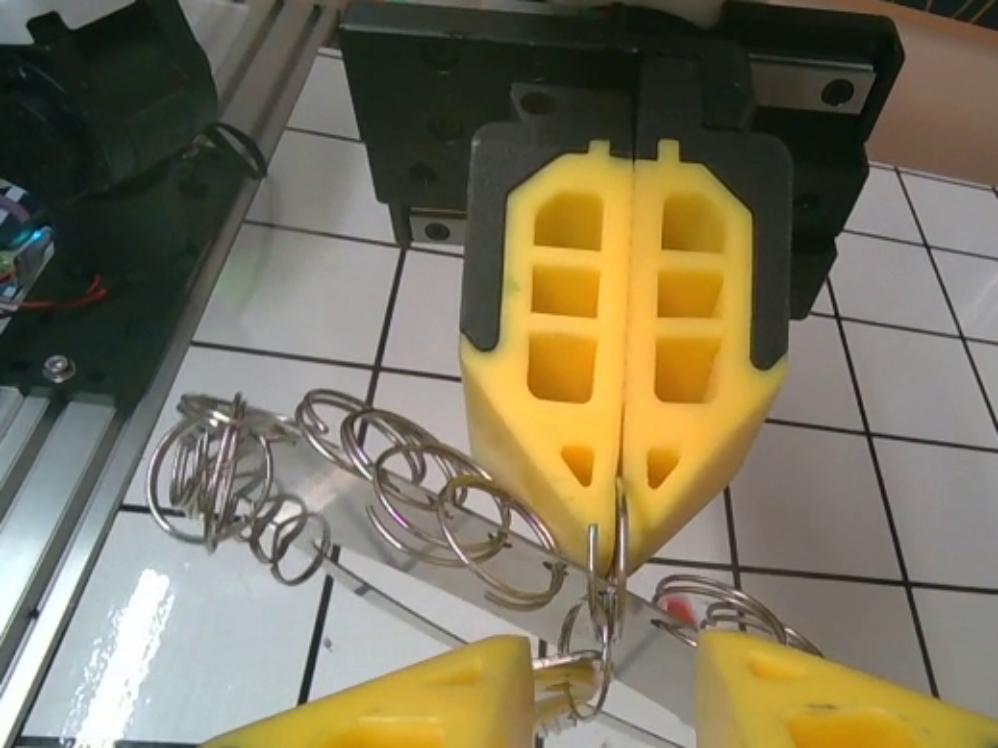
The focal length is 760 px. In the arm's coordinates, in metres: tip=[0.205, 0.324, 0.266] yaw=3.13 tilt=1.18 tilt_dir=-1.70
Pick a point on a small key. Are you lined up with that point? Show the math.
Small key: at (568, 677)
Where the gripper would land if lowered straight down: below the picture
Error right in the picture ≈ 0.000 m
Error up in the picture ≈ 0.009 m
Picture right, in the arm's axes = (cos(yaw), sin(yaw)) = (cos(3.13), sin(3.13)) = (-1.000, 0.012)
Picture up, in the arm's axes = (-sin(yaw), cos(yaw)) = (-0.012, -1.000)
Move = error right × picture right + error up × picture up = 0.000 × (-1.000, 0.012) + 0.009 × (-0.012, -1.000) = (0.000, -0.009) m
Goal = tip + move = (0.205, 0.324) + (0.000, -0.009) = (0.205, 0.315) m
Distance to move = √(0.000² + (-0.009)²) = 0.009 m
Lined up (within 0.02 m)? 0.009 < 0.02, so yes
